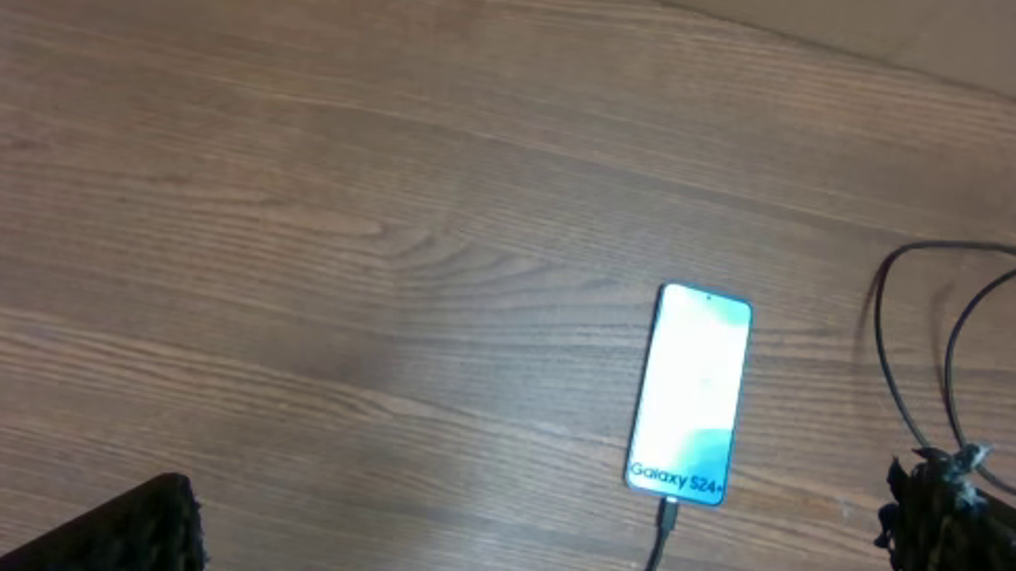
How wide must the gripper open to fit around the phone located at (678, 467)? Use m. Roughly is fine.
0.07 meters
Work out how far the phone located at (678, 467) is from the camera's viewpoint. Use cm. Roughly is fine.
50 centimeters
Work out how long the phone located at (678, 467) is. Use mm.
156 millimeters
